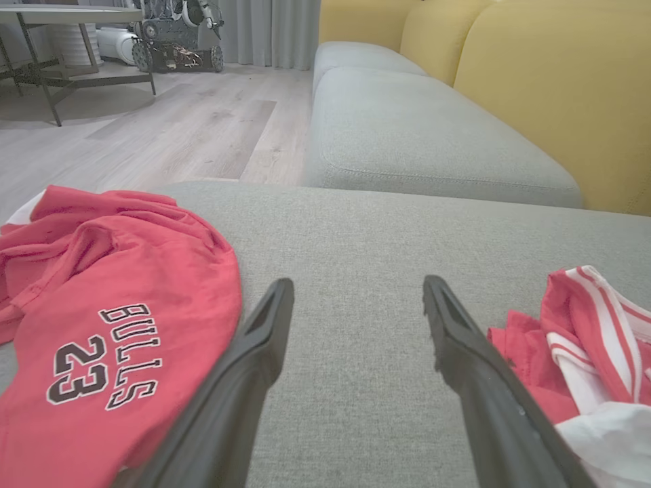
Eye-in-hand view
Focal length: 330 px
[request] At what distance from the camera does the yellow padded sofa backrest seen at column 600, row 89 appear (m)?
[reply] 0.656
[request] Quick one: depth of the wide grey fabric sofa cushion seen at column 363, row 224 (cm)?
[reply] 36.5
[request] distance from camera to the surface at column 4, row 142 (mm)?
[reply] 1457
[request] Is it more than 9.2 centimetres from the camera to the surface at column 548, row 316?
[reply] yep
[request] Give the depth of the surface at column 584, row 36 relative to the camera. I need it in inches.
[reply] 28.3
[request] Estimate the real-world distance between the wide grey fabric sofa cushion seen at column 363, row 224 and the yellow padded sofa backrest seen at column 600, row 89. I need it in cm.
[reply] 69.6
